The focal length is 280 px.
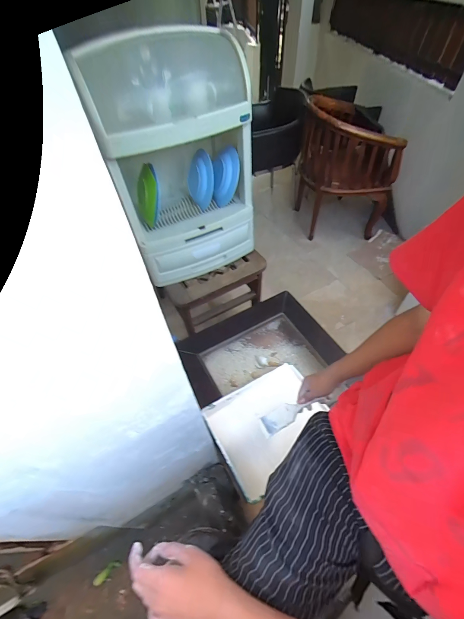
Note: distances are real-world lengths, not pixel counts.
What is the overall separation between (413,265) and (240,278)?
0.938 m

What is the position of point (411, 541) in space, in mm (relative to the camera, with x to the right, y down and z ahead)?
(177, 229, 278)

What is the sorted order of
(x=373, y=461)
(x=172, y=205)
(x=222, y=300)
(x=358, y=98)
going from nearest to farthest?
(x=373, y=461) < (x=172, y=205) < (x=222, y=300) < (x=358, y=98)

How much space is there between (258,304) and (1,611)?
57.44 inches

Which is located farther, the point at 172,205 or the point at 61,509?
the point at 172,205

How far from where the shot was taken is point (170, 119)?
0.810m

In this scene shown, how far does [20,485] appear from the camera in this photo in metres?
0.439

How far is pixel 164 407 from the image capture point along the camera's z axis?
1.643 ft

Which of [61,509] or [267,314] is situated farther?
[267,314]

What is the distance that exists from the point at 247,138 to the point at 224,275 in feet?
1.674

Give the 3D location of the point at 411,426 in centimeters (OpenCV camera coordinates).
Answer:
(15.1, 9.9, 23.7)

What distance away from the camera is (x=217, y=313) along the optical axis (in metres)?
1.380

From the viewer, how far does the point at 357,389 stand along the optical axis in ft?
1.551

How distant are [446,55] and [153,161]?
1.638 metres

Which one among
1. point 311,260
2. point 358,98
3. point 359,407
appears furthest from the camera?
point 358,98

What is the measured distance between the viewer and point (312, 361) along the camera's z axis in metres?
1.139

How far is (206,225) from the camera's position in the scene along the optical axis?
1.065 m

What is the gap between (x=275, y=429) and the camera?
66.0 centimetres

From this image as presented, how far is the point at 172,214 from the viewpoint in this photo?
111.0cm

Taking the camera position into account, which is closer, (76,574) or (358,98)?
(76,574)

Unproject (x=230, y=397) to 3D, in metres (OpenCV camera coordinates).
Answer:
(-0.005, 0.283, 0.899)

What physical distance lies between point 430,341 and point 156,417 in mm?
441

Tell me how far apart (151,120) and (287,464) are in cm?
91.0
